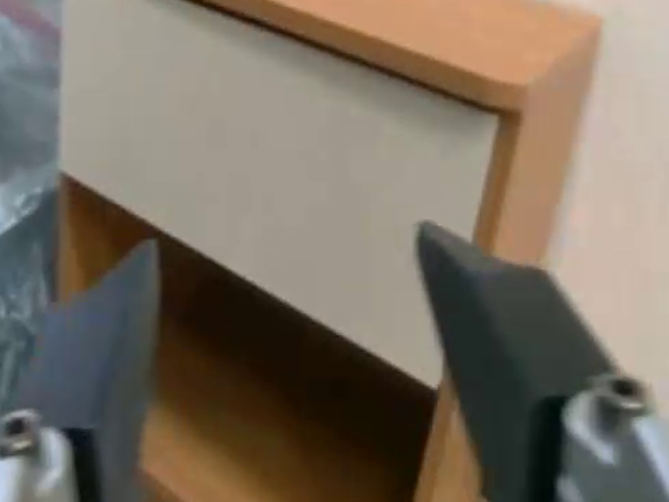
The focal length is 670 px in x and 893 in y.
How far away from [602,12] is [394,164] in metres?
0.36

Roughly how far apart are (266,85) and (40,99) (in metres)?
0.37

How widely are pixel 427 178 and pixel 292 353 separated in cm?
44.4

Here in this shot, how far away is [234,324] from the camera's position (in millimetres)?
872

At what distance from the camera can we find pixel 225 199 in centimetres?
52.4

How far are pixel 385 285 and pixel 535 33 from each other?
0.699 ft

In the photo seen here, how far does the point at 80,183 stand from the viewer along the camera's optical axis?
0.62 m

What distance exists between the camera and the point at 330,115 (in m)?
0.47

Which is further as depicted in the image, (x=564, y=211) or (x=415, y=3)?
(x=564, y=211)

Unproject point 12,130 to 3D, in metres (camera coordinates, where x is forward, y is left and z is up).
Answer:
(0.697, 0.355, 0.099)

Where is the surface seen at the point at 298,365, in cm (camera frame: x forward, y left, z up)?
(84.1, 4.8, -10.8)

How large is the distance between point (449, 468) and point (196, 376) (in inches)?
13.35

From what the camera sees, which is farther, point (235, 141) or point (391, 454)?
point (391, 454)

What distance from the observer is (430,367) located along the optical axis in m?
0.48

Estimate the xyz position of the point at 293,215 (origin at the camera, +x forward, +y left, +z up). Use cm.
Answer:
(50.1, 3.2, 2.0)

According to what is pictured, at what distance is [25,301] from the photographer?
68.1cm

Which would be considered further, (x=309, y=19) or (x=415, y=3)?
(x=415, y=3)

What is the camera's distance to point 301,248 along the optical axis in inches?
19.85

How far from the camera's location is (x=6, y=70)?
67.0cm

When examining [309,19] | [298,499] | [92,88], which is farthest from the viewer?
[298,499]

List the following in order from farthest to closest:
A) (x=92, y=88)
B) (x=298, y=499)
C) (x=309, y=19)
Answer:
(x=298, y=499)
(x=92, y=88)
(x=309, y=19)

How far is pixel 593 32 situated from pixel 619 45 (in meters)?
0.08

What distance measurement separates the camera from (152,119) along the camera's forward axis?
53.5cm
